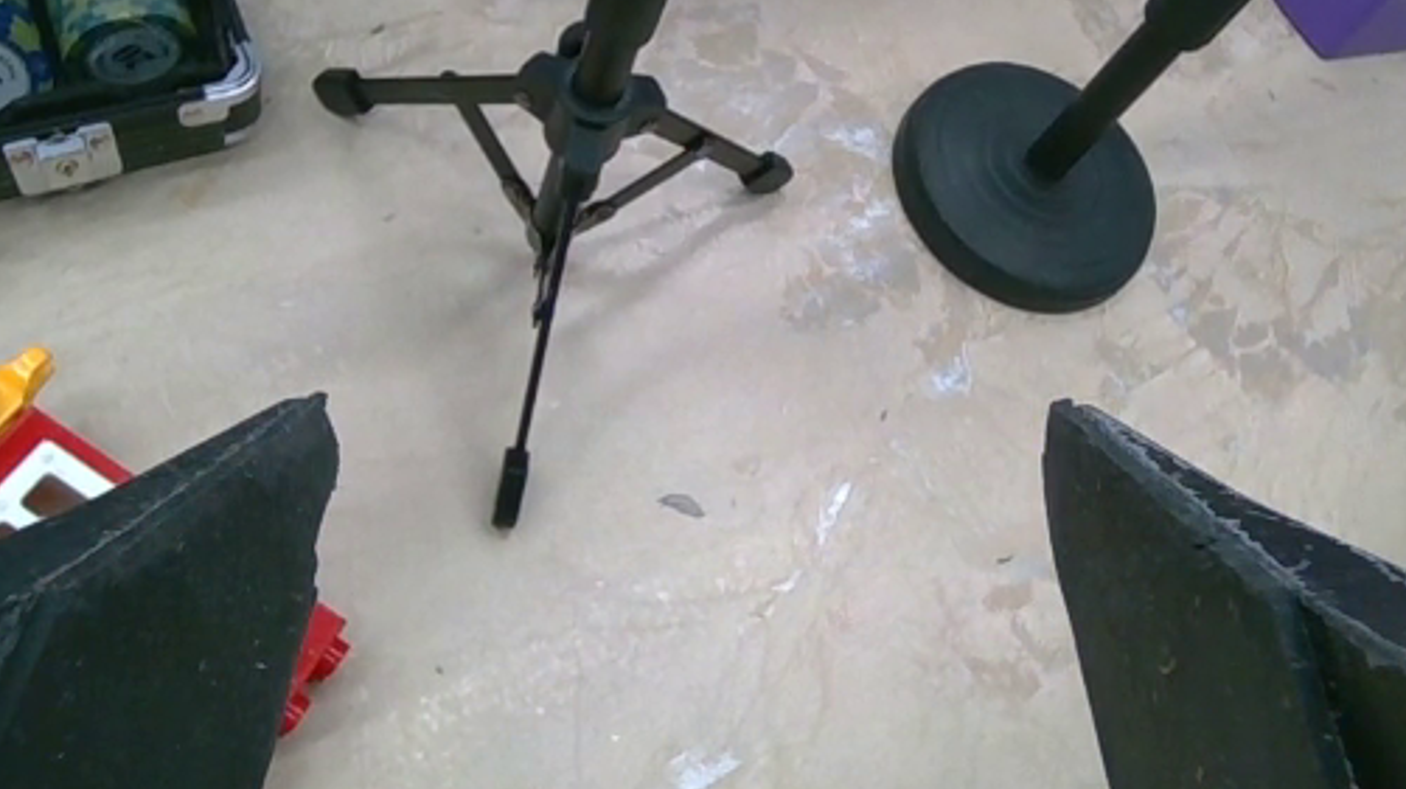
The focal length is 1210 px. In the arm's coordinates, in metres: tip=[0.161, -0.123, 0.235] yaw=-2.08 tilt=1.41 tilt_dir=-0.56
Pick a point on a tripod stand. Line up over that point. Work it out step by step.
Tripod stand: pixel (599, 108)
Going straight down, the gripper lands at: (494, 729)
Gap right in the picture ~ 0.002 m
Gap up in the picture ~ 0.143 m
Picture right, in the arm's axes = (cos(yaw), sin(yaw)) = (cos(-2.08), sin(-2.08)) = (-0.487, -0.873)
Picture up, in the arm's axes = (-sin(yaw), cos(yaw)) = (0.873, -0.487)
Move = gap right * picture right + gap up * picture up = 0.002 * (-0.487, -0.873) + 0.143 * (0.873, -0.487) = (0.124, -0.071) m
Goal = tip + move = (0.161, -0.123) + (0.124, -0.071) = (0.285, -0.194) m
Distance to move = sqrt(0.124**2 + (-0.071)**2) = 0.143 m
Lined up before moving (within 0.02 m)? 0.143 >= 0.02, so no
